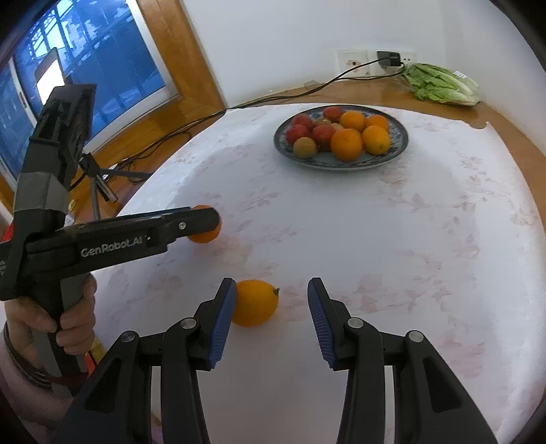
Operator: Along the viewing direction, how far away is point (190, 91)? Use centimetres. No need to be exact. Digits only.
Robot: 43
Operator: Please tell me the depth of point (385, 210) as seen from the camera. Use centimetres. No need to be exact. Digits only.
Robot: 17
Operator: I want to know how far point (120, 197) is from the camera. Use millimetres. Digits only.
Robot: 375
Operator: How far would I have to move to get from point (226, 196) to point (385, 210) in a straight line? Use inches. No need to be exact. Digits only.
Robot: 7
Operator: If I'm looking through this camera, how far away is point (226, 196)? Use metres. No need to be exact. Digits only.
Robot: 0.24
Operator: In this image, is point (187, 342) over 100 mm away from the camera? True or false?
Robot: false
